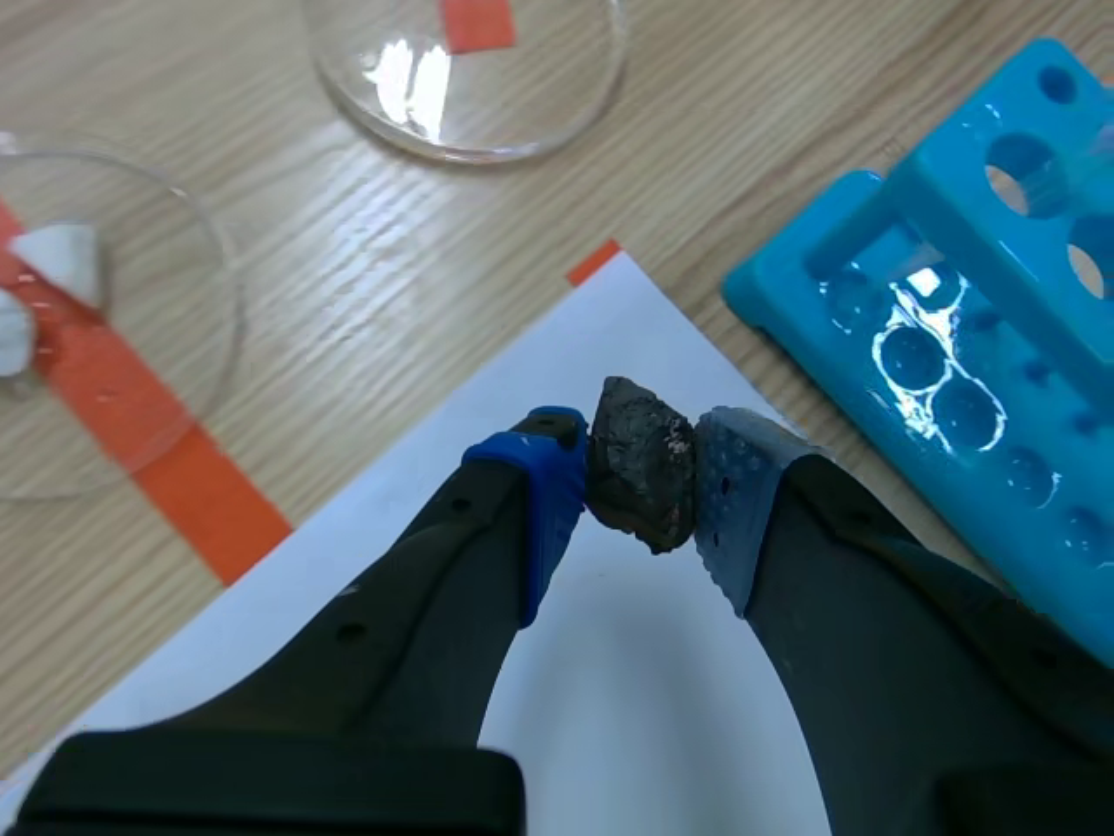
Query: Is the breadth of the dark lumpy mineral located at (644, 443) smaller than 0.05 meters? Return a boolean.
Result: true
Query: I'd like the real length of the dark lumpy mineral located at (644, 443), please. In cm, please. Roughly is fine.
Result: 3
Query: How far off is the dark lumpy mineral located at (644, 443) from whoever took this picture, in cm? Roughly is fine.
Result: 14
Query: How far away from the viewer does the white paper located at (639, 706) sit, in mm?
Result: 169
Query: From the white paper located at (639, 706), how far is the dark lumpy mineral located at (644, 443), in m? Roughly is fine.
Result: 0.07
